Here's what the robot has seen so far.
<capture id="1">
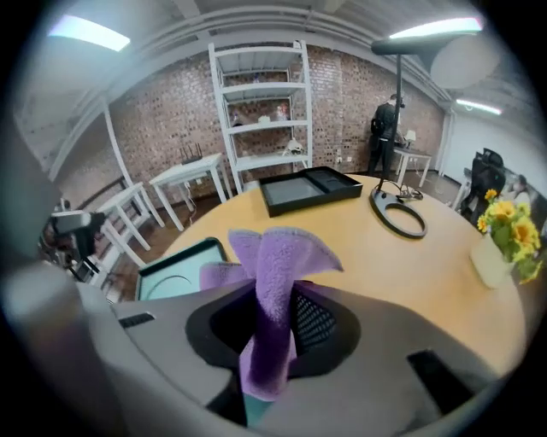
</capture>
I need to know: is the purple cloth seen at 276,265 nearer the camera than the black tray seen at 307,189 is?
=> Yes
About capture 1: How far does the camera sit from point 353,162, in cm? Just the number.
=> 225.2
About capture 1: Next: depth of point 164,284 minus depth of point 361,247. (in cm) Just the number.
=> -10.0
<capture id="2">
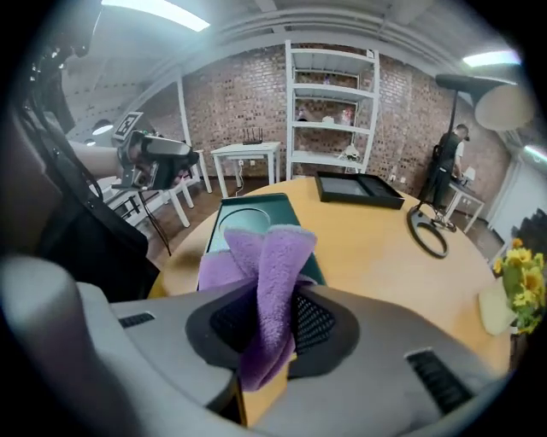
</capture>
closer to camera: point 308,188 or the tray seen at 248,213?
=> tray seen at 248,213
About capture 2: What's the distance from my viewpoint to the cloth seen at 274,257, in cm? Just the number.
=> 8.8
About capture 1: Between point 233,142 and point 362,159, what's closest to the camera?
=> point 233,142
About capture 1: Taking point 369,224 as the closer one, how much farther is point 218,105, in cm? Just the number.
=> 74.9
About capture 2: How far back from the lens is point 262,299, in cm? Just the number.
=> 8.3
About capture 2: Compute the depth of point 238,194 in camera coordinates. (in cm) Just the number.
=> 212.5
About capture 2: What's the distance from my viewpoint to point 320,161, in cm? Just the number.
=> 145.6
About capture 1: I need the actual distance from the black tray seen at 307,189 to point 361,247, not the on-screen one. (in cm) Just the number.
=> 26.0
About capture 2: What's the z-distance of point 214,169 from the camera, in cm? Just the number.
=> 270.5
